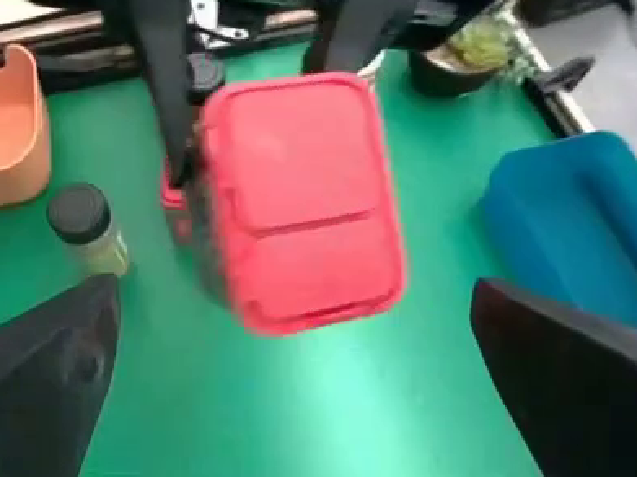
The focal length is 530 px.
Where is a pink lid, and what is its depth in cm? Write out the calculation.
Position in the image: (294, 137)
Opposite edges: (282, 78), (322, 324)
Size in the image = √((322 − 282)² + (324 − 78)²) = 249 px
True size ≈ 6.4 cm
Depth = focal length × true size ÷ size in the image = 530 × 6.4 ÷ 249 = 13.6 cm
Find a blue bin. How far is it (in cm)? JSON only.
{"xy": [597, 245], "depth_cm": 50.5}
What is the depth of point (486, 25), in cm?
52.5
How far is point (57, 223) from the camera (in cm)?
38.7
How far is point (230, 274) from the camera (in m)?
0.132
